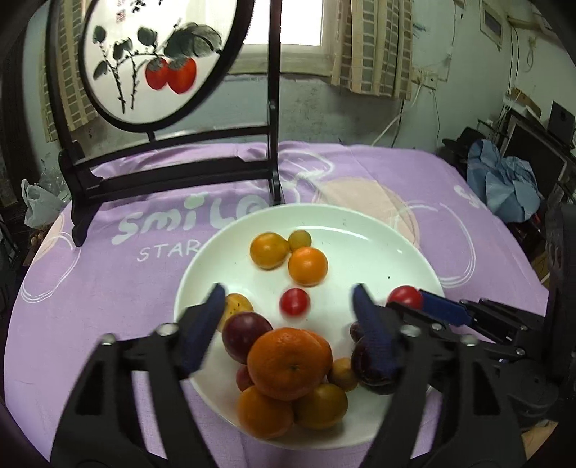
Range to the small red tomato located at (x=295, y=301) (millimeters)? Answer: About 187 millimeters
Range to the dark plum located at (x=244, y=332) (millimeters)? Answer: About 130 millimeters
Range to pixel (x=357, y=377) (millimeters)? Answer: About 127 millimeters
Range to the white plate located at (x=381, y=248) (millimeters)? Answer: About 242 millimeters
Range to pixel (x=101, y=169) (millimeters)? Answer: About 351 millimeters
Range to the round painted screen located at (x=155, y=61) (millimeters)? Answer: About 166 millimeters
